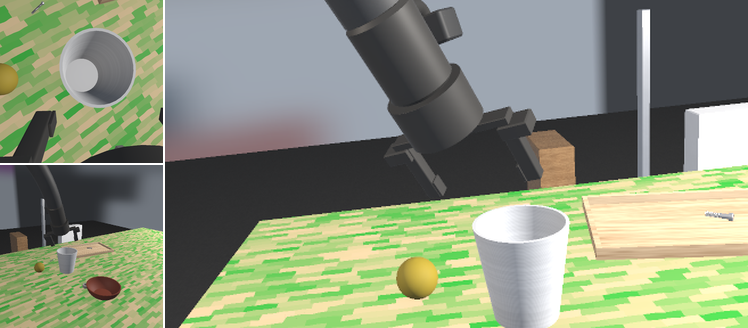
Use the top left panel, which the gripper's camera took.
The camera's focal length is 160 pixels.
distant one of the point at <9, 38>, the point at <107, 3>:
the point at <107, 3>
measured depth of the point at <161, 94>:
10.6 in
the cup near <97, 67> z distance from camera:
9.3 in
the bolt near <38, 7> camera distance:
9.0 in
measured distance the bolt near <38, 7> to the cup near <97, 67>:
4.9 in
